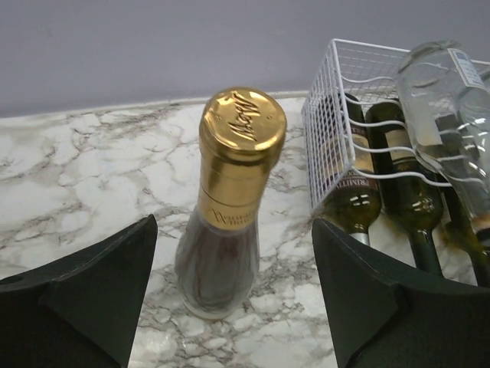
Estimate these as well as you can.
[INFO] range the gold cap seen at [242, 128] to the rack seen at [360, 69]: 0.415 m.
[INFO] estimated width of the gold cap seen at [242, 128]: 0.024 m.
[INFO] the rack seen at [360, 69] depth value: 0.439 m.
